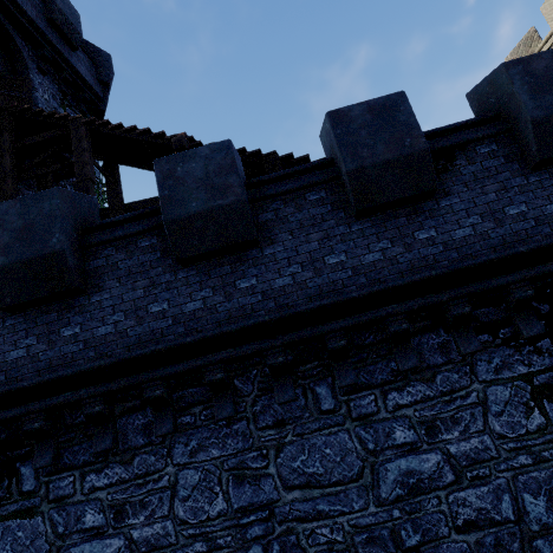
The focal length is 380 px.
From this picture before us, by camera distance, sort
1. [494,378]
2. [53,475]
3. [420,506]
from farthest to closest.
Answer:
[53,475] > [494,378] > [420,506]

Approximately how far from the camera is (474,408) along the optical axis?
18.3 feet

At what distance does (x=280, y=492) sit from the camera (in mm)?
5584

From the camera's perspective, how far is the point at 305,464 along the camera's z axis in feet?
18.6

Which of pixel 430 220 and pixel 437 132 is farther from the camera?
pixel 437 132

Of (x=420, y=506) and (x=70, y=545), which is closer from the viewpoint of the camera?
(x=420, y=506)

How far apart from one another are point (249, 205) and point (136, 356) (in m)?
3.10

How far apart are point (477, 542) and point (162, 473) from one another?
4793 millimetres

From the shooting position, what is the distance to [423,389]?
5771mm

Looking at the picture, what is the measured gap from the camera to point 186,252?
20.3ft

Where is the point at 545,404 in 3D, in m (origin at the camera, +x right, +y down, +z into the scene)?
(4.11, 1.95, 5.46)

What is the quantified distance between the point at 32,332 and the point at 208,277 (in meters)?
3.06

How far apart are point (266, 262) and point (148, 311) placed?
2.09 m

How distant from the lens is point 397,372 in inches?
232

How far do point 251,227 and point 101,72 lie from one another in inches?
612

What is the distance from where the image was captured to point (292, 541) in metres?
5.35

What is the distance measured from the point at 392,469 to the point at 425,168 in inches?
185

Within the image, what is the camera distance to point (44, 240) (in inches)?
249

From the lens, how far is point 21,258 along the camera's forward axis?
628 cm

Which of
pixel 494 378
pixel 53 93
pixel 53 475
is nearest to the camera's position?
pixel 494 378

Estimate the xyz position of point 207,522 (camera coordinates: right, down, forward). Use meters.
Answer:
(-1.04, 3.75, 5.59)

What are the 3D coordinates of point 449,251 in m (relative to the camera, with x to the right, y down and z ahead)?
(2.76, -0.40, 5.91)
